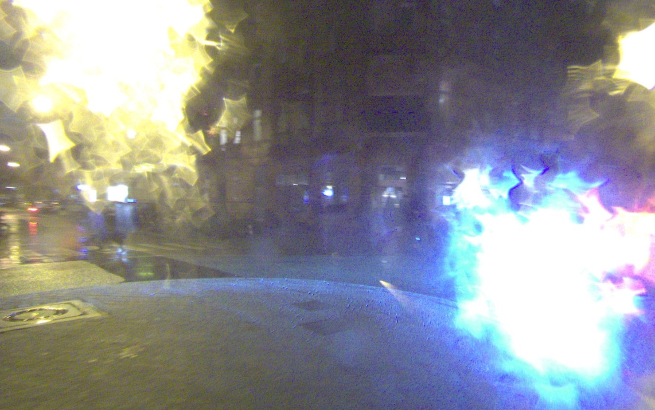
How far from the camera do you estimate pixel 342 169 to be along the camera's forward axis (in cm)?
2502

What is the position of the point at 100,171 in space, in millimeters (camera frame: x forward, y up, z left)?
(56753, 4236, 30552)

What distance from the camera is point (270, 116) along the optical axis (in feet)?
87.2

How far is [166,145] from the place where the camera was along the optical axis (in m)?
40.2

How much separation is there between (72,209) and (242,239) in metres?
31.1

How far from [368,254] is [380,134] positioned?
369 inches

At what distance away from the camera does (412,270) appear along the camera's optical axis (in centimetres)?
969

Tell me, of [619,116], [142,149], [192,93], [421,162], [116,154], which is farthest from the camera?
[116,154]

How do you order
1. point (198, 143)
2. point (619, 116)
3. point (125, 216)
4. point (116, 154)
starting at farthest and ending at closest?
1. point (116, 154)
2. point (619, 116)
3. point (198, 143)
4. point (125, 216)

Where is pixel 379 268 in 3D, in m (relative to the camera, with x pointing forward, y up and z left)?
(9.95, -1.36, -1.14)

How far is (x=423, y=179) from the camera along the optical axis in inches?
818

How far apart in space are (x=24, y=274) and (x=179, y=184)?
97.6 ft

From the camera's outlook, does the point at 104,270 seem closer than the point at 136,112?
Yes

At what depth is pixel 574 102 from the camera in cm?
3361

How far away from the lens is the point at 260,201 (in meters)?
27.9

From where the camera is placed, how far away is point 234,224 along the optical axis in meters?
20.3

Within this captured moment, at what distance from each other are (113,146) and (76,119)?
52.9ft

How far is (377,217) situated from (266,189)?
9420 millimetres

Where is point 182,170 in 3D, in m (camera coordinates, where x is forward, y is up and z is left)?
(36.34, 2.82, 12.33)

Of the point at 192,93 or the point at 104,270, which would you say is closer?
the point at 104,270

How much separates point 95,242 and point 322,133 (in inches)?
484

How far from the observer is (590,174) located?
35.9 meters

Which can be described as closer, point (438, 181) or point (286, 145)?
point (438, 181)
